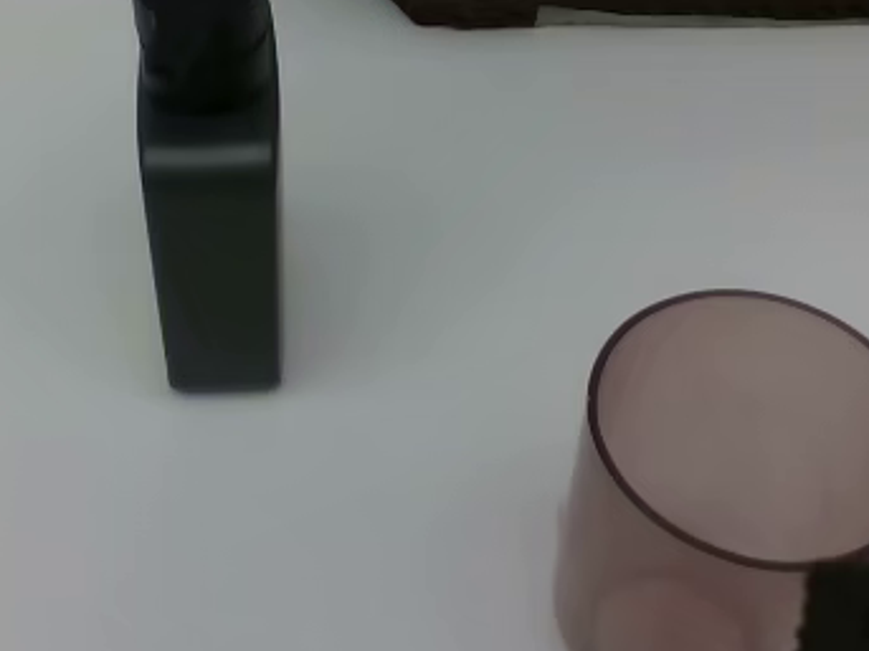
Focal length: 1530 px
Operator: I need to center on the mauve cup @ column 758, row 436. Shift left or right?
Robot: It's right for the mauve cup @ column 758, row 436.
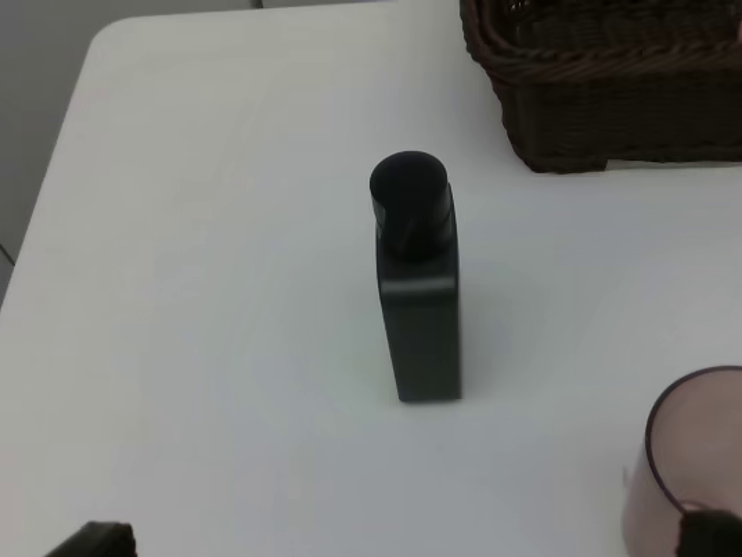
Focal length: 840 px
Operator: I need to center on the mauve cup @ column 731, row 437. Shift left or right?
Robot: It's right for the mauve cup @ column 731, row 437.
